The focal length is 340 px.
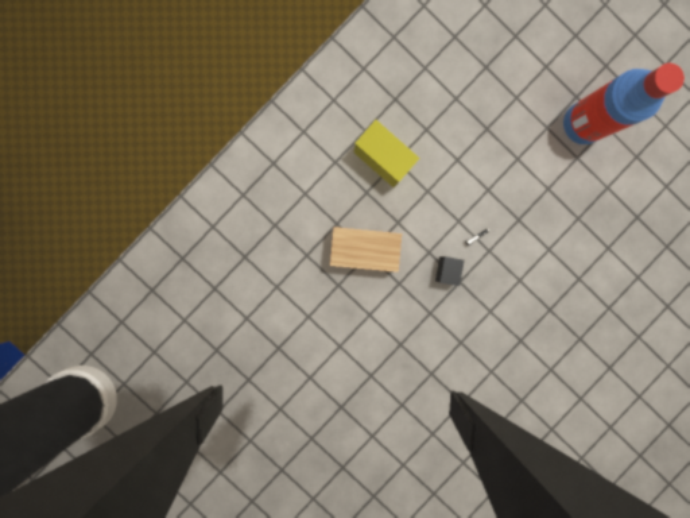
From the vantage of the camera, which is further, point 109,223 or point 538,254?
point 109,223

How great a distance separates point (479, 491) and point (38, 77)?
1.787 metres

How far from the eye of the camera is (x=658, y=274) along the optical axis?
46.4 cm

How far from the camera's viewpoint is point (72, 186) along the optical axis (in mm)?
1232

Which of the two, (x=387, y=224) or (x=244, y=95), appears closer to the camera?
(x=387, y=224)

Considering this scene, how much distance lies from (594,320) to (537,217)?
0.531ft

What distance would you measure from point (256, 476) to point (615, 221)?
59.6cm

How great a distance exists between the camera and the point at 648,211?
463 millimetres

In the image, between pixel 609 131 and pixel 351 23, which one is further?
pixel 351 23

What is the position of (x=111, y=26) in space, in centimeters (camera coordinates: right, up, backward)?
(-84.8, 84.3, -122.7)

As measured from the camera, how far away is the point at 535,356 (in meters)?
0.462

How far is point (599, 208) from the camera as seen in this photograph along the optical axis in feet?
1.512

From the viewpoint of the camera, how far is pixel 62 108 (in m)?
1.227

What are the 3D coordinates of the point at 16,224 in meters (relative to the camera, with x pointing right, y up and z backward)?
(-1.192, 0.125, -1.229)

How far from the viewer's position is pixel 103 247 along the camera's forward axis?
48.72 inches

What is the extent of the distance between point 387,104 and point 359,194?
0.414 feet

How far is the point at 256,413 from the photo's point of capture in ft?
1.488
